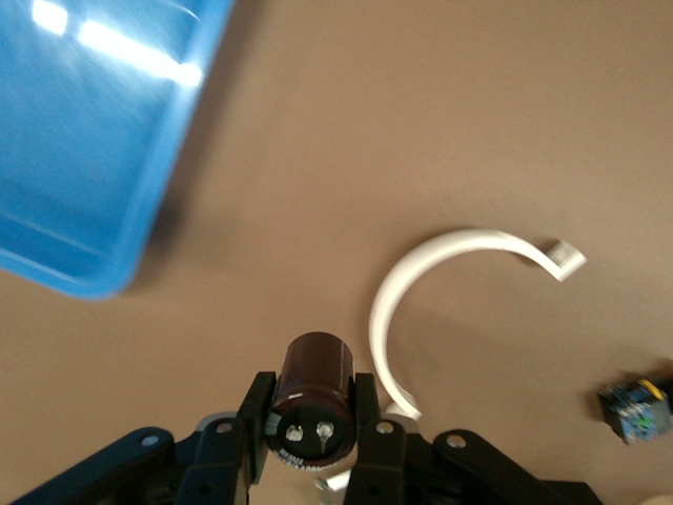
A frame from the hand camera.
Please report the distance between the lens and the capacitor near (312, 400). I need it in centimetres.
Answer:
~13.2 centimeters
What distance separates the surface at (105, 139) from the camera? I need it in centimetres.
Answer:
~28.5 centimeters
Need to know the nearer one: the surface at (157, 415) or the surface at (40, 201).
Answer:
the surface at (40, 201)
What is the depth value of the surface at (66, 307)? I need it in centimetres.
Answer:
~31.5 centimeters
